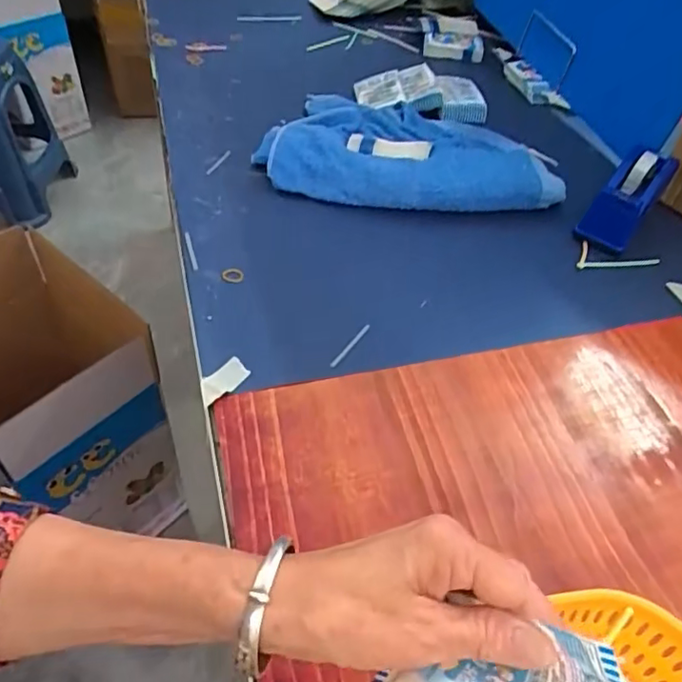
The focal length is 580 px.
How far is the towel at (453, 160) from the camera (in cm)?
77.1
